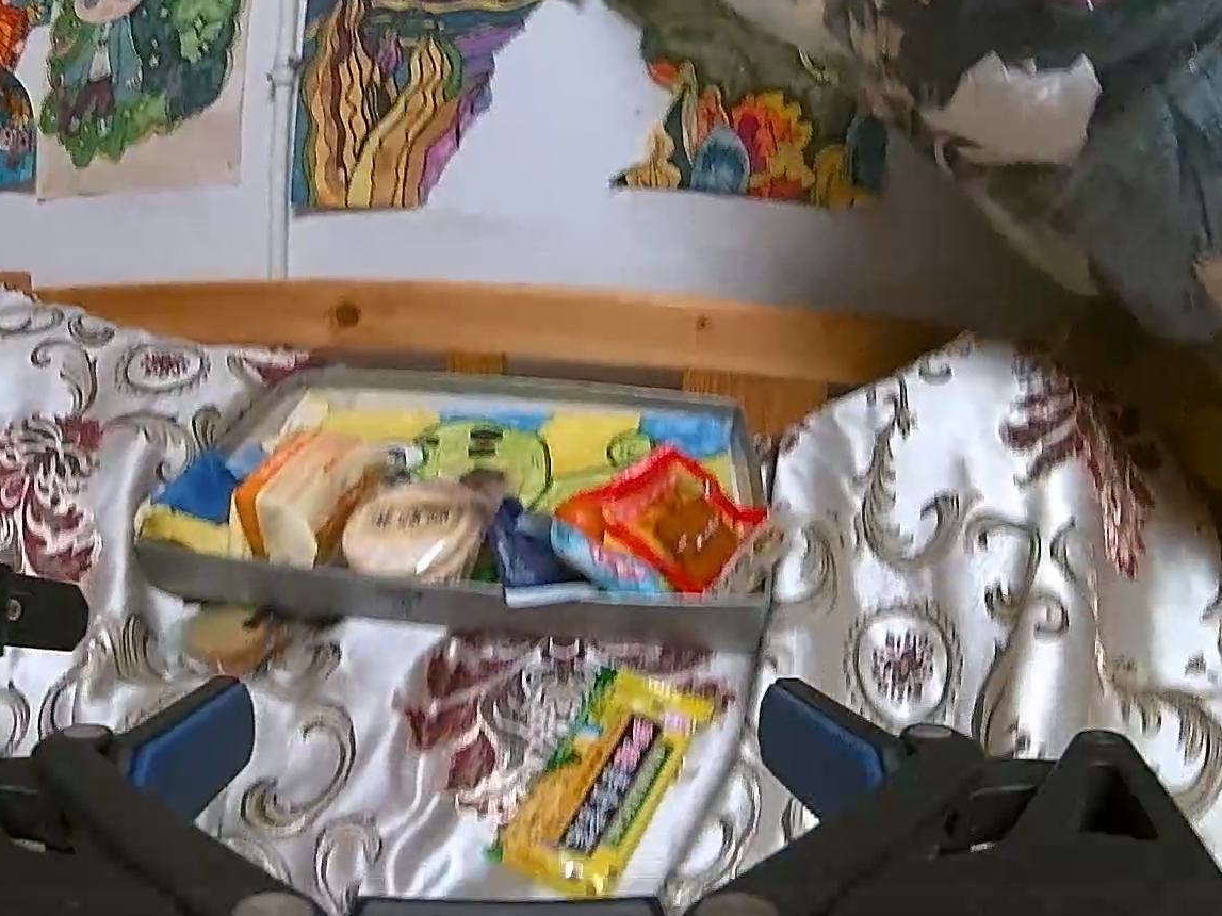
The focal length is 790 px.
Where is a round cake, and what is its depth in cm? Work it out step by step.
Position in the image: (409, 533)
Endpoints: (341, 536), (489, 524)
Span in the image = sqrt((489 - 341)^2 + (536 - 524)^2) = 148 px
Physical span: about 8.1 cm
Distance from the camera = focal length * physical span / span in the image = 790 * 8.1 / 148 = 43.2 cm
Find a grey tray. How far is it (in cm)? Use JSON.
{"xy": [457, 602], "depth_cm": 38.6}
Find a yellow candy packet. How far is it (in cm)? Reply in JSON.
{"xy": [606, 783], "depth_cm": 32.1}
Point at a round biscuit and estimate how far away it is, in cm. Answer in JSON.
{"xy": [228, 639], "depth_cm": 40.4}
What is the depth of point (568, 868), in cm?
29.5
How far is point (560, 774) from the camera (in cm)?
32.7
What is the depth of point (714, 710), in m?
0.350
